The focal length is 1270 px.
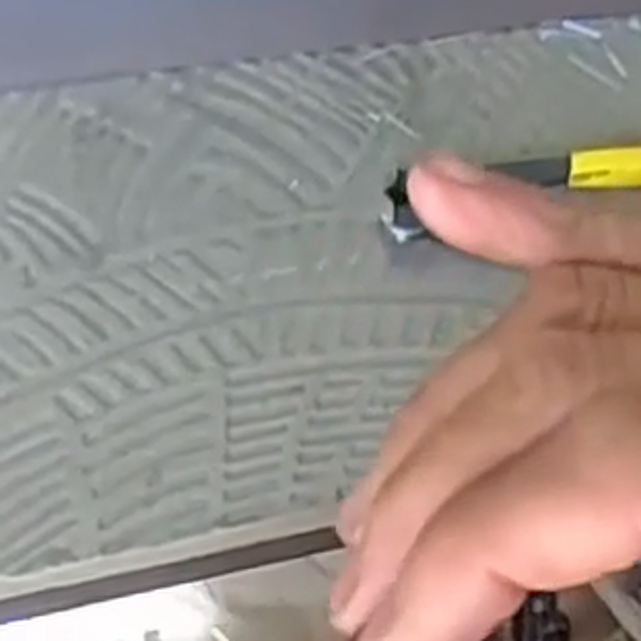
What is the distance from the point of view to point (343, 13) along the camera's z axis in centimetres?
45.0

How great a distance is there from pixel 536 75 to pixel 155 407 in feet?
0.576

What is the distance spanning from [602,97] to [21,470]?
8.83 inches

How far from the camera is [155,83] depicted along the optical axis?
44.8 centimetres

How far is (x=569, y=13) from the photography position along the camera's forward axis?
45.1cm

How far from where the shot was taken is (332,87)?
0.443m

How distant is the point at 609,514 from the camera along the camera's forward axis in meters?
0.139

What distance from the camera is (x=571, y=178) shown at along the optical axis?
40.3cm

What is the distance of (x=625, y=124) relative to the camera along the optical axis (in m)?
0.424

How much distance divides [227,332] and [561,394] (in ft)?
0.810

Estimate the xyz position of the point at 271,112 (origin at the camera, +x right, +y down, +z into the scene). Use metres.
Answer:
(-0.017, -0.072, 0.439)

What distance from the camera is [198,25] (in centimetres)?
45.0

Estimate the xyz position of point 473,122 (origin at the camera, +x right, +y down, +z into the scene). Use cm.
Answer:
(5.2, -6.8, 42.9)

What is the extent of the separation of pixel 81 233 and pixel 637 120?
18.8 cm

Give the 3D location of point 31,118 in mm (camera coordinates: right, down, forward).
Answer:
(-96, -69, 441)

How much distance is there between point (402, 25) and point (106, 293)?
0.473ft

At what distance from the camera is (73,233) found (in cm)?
41.6
